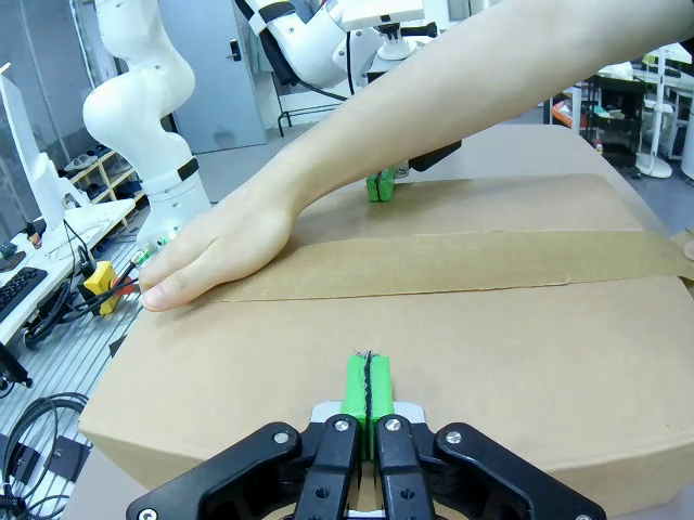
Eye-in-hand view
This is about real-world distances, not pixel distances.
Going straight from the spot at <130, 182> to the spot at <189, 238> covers 3391 millimeters.
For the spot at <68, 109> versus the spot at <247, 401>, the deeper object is the spot at <68, 109>.
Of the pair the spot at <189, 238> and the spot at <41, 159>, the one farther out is the spot at <41, 159>.
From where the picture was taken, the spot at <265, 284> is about 242 millimeters away.
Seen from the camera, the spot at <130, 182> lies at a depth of 3020 millimeters.
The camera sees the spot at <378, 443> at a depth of 99 millimeters.
